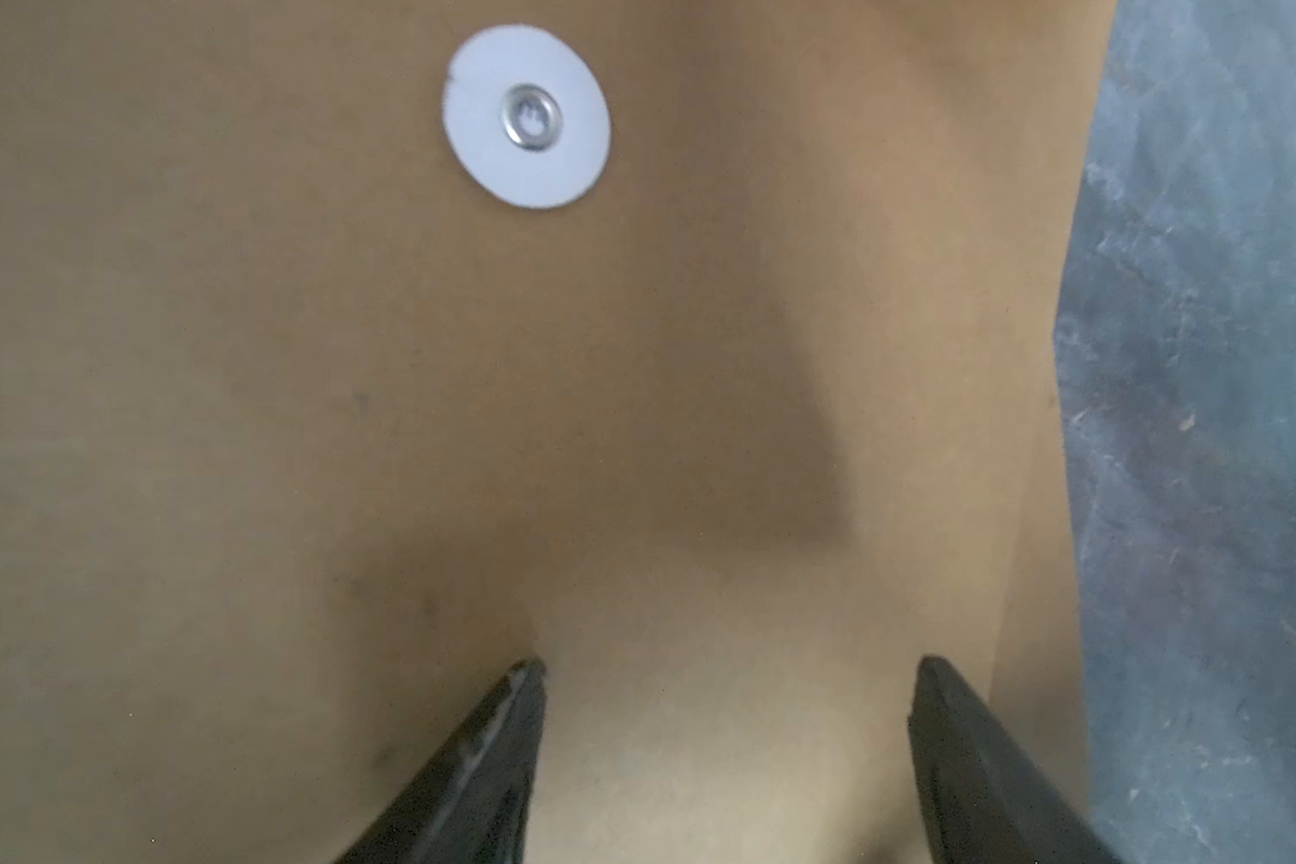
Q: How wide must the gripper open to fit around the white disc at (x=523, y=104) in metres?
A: 0.024 meters
